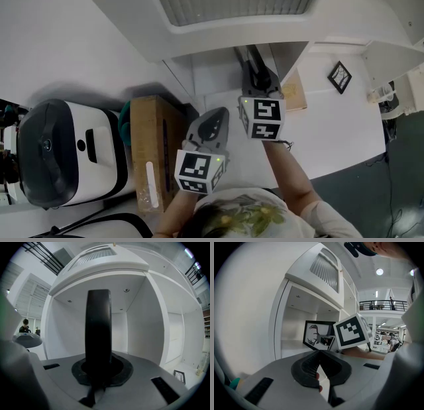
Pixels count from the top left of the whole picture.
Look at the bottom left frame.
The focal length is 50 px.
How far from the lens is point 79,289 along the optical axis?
102mm

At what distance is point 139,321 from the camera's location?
12.6 centimetres

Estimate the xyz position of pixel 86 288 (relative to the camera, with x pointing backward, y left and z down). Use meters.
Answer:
(-0.103, 0.045, -0.092)

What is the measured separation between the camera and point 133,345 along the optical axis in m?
0.168

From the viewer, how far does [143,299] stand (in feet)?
0.300

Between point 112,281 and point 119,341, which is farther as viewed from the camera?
point 119,341

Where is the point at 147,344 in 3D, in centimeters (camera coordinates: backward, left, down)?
(-8.3, -9.3, 4.2)

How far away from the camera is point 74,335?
0.697ft

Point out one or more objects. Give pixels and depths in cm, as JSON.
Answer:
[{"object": "open shelf", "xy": [144, 340], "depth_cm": 9.8}]

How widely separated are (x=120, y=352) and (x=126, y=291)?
0.285 metres

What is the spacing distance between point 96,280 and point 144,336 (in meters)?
0.168

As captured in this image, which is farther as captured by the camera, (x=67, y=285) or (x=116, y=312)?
(x=116, y=312)

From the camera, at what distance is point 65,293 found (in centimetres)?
10.6

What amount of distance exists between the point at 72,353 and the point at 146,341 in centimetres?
27.3

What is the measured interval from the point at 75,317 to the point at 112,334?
21.9 centimetres

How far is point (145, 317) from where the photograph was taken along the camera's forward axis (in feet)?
0.313

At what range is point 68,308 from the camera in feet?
0.564

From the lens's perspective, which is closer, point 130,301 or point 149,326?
point 149,326
